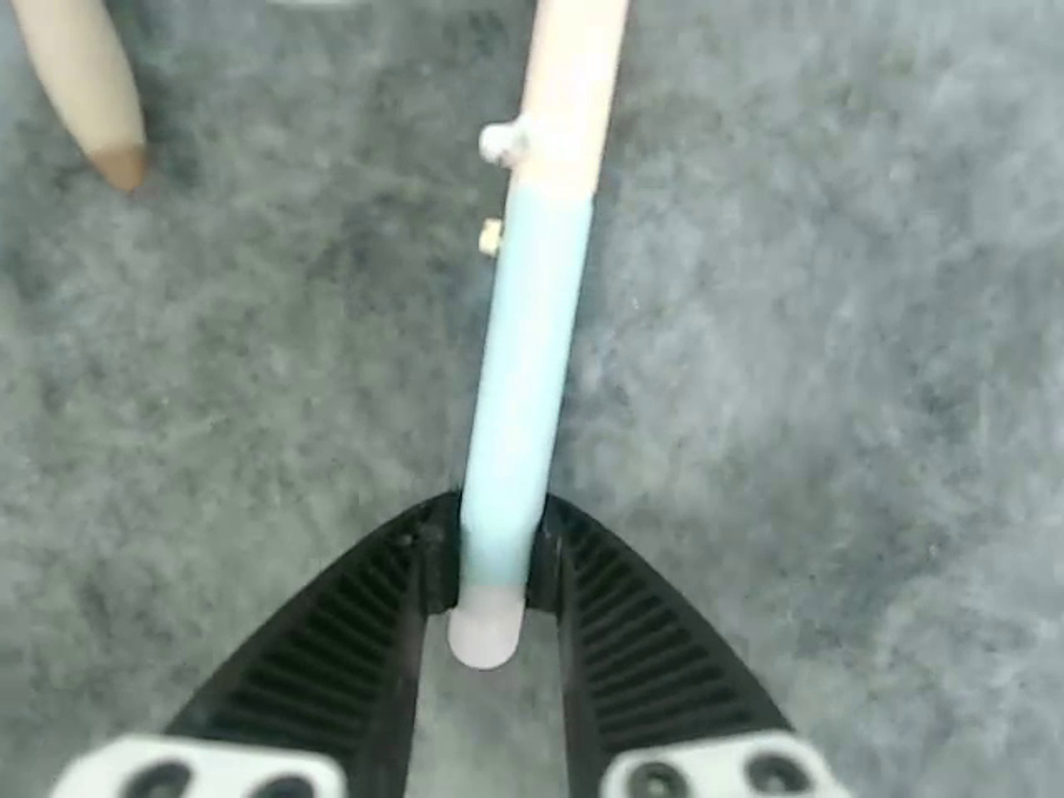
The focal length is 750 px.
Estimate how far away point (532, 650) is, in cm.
12.6
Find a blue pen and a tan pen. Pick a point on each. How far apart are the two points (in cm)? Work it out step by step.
Blue pen: pixel (524, 383), depth: about 10.5 cm
Tan pen: pixel (82, 82), depth: about 9.7 cm
Gap in the image plane: about 6.9 cm
Depth gap = 10.5 - 9.7 = 0.8 cm
Distance = sqrt(gap in the image plane^2 + depth gap^2) = sqrt(6.9^2 + 0.8^2) = 6.9 cm
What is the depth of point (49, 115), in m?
0.105
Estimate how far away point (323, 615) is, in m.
0.095
